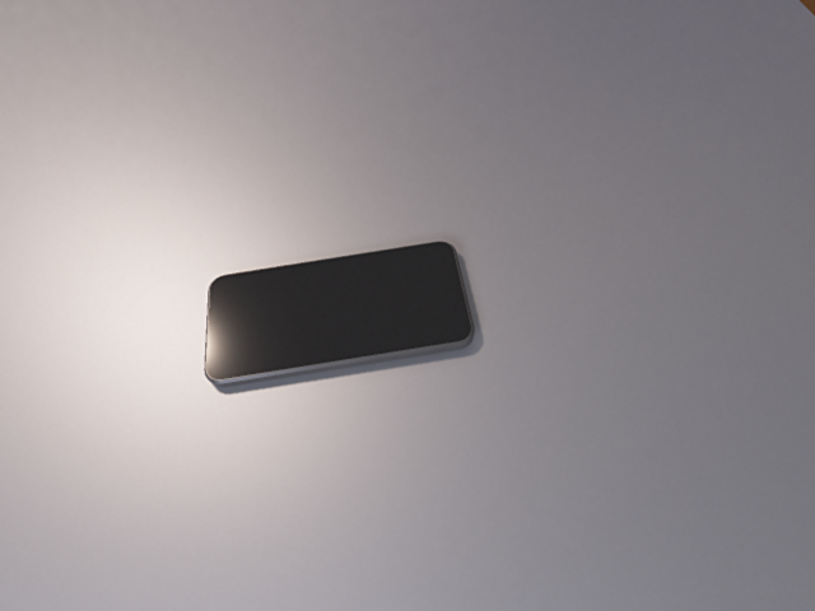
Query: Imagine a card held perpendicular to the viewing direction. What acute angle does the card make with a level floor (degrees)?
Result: 31°
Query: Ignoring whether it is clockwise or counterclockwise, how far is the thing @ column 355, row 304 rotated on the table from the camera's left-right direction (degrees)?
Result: 8°
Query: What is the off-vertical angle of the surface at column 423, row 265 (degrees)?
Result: 90°
